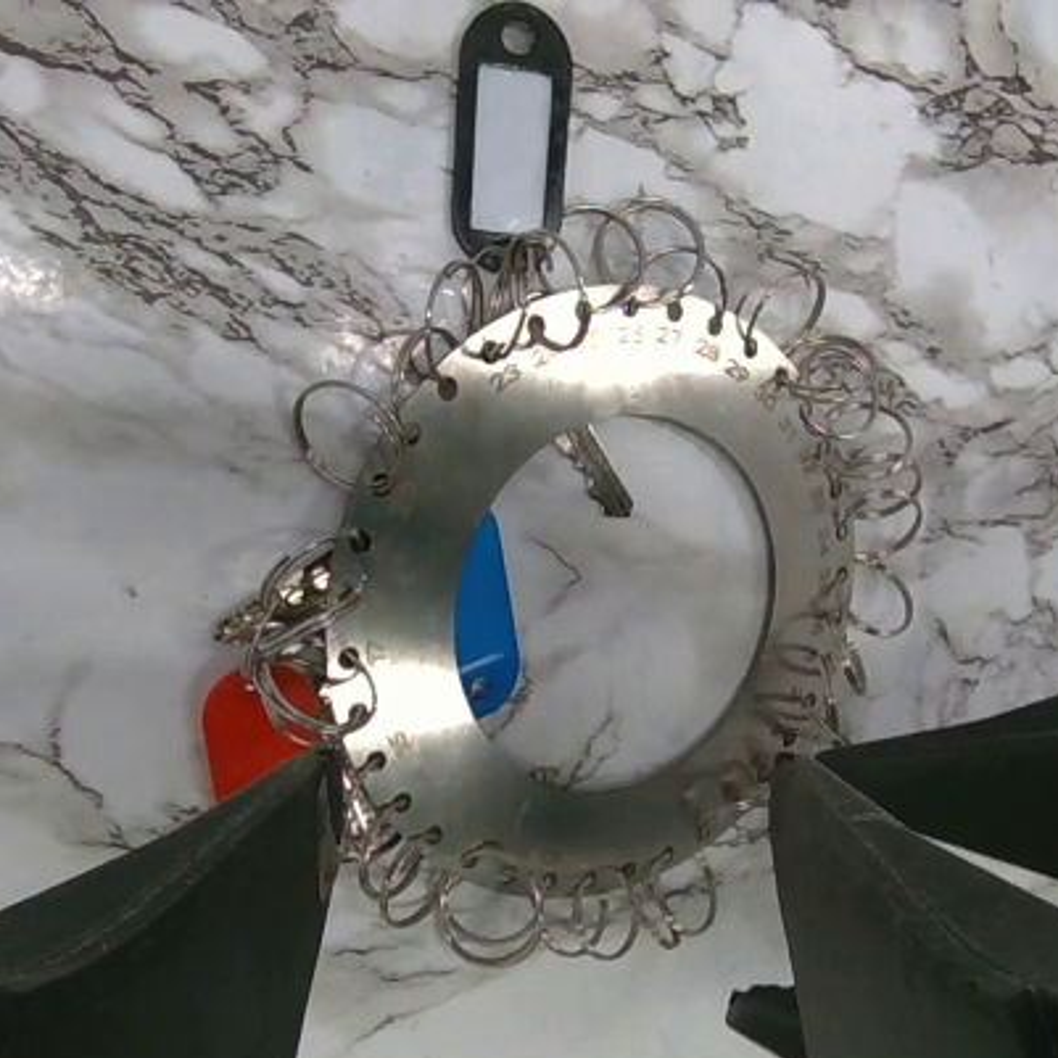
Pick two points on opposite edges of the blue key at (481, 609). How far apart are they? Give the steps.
Physical span ≈ 3.9 cm
Edges: (471, 536), (497, 714)
Span in the image = √((497 − 471)² + (714 − 536)²) = 180 px
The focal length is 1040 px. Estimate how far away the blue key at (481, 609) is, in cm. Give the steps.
Depth = focal length × physical span ÷ span in the image = 1040 × 3.9 ÷ 180 = 22.5 cm
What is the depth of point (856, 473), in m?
0.265
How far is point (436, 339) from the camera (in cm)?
20.4
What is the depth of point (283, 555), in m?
0.199
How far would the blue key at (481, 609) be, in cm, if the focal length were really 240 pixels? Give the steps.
Depth = focal length × physical span ÷ span in the image = 240 × 3.9 ÷ 180 = 5.2 cm
